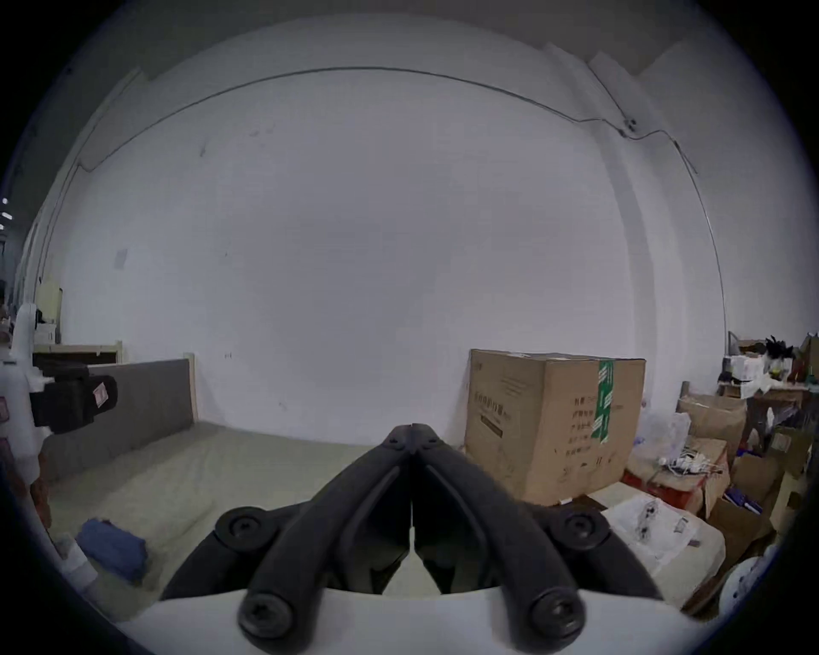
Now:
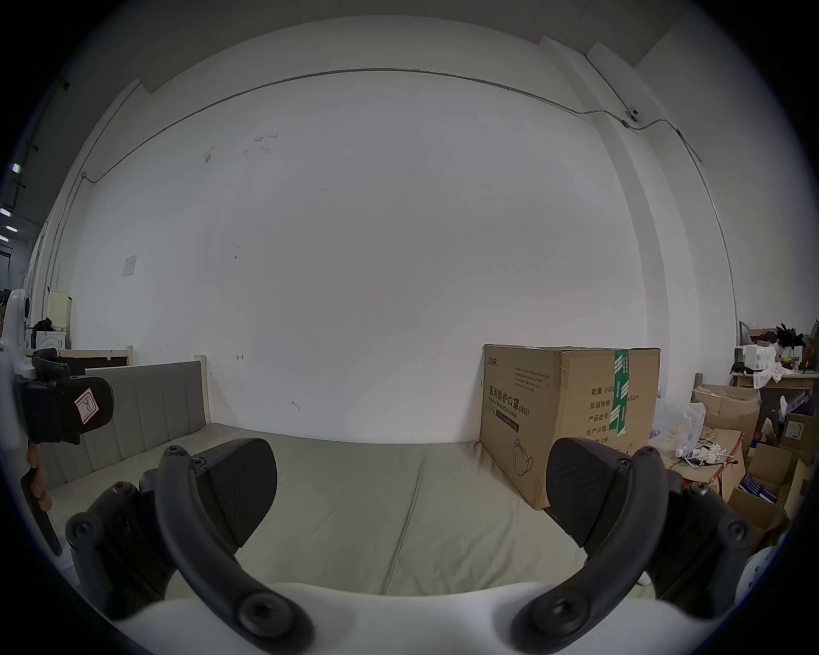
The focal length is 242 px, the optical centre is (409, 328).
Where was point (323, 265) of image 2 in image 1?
[313, 265]
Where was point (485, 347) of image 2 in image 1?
[471, 352]
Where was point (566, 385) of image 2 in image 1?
[549, 394]
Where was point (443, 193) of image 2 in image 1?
[436, 197]
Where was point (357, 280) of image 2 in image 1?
[346, 282]
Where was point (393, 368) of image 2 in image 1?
[379, 370]
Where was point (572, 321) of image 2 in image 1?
[560, 328]
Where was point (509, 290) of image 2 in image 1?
[497, 295]
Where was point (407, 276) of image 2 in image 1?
[396, 280]
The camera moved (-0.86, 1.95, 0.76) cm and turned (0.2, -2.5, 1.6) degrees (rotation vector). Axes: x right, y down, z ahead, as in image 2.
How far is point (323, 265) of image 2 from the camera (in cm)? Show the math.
Match in image 1: (313, 265)
Lens distortion: small
Corrected for the turn = (313, 265) rotated by (-0.2, 2.5, -1.6) degrees = (323, 269)
Disparity in y = 269 - 265 = 4 px, too small to triangulate
Depth by eye: about 113.5 cm
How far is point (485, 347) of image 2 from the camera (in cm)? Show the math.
Match in image 1: (471, 352)
Lens distortion: small
Corrected for the turn = (471, 352) rotated by (-0.2, 2.5, -1.6) degrees = (483, 351)
Disparity in y = 351 - 347 = 4 px, too small to triangulate
Depth by eye: about 116.5 cm
